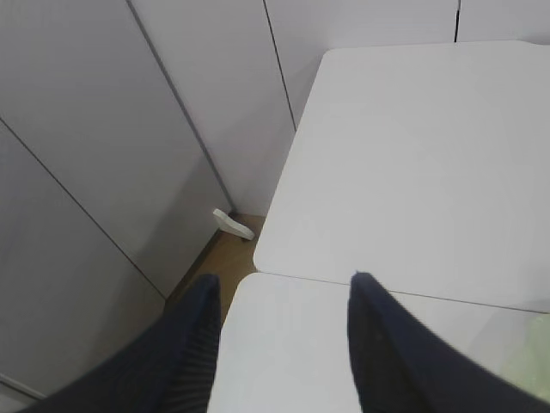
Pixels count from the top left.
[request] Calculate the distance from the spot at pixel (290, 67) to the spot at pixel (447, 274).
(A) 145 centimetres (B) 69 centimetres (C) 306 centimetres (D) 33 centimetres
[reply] (B)
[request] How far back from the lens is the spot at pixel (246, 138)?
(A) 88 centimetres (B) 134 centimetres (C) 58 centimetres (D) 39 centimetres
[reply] (B)
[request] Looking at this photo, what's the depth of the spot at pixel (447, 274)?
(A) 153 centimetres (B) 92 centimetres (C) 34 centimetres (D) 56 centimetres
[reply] (D)
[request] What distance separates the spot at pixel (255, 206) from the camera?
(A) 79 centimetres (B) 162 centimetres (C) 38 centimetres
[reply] (B)
